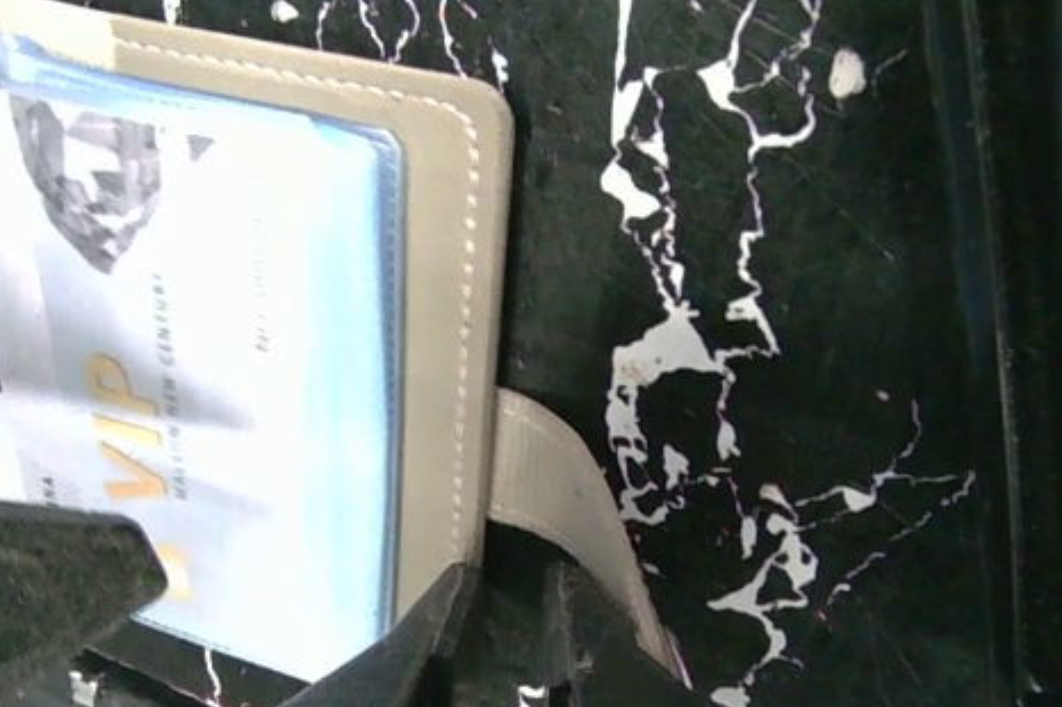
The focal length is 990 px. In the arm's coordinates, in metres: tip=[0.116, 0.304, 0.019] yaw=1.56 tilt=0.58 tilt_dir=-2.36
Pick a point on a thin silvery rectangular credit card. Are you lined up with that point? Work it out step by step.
Thin silvery rectangular credit card: at (165, 220)
Going straight down, the gripper lands at: (518, 573)
Gap right in the image ~ -0.048 m
Gap up in the image ~ 0.052 m
Image right, in the arm's axes = (cos(yaw), sin(yaw)) = (cos(1.56), sin(1.56)) = (0.011, 1.000)
Image up, in the arm's axes = (-sin(yaw), cos(yaw)) = (-1.000, 0.011)
Move = gap right * image right + gap up * image up = -0.048 * (0.011, 1.000) + 0.052 * (-1.000, 0.011) = (-0.053, -0.047) m
Target = tip + move = (0.116, 0.304) + (-0.053, -0.047) = (0.063, 0.257) m
Length of the move = sqrt((-0.053)**2 + (-0.047)**2) = 0.071 m
Lined up (within 0.02 m)? 0.071 >= 0.02, so no
